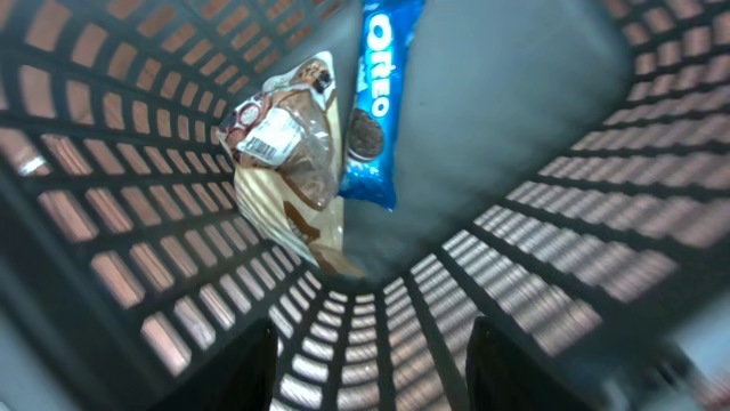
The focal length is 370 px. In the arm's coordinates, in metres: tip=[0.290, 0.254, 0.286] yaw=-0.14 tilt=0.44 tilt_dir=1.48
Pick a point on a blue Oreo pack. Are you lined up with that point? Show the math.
Blue Oreo pack: pixel (379, 136)
Where the gripper would land: (371, 235)
Error right in the image ≈ 0.007 m
Error up in the image ≈ 0.090 m
Image right, in the arm's axes = (cos(yaw), sin(yaw)) = (cos(-0.14), sin(-0.14)) = (0.990, -0.140)
Image up, in the arm's axes = (-sin(yaw), cos(yaw)) = (0.140, 0.990)
Move = error right × image right + error up × image up = 0.007 × (0.990, -0.140) + 0.090 × (0.140, 0.990) = (0.020, 0.088) m
New position = tip + move = (0.290, 0.254) + (0.020, 0.088) = (0.310, 0.342) m
Distance to move = √(0.020² + 0.088²) = 0.090 m
Lined up (within 0.02 m)? 0.090 ≥ 0.02, so no
